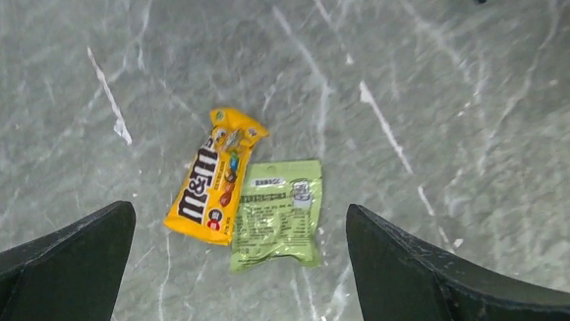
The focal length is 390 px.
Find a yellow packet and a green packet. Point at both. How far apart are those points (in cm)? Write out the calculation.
Yellow packet: pixel (203, 211), depth ≈ 34.5 cm
Green packet: pixel (280, 198), depth ≈ 35.8 cm
Gap in the image plane ≈ 7.0 cm
Depth gap = 35.8 - 34.5 = 1.3 cm
Distance = √(gap in the image plane² + depth gap²) = √(7.0² + 1.3²) = 7.1 cm
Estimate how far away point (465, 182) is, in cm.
36.0
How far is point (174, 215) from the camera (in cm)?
35.8
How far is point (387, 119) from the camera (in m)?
0.366
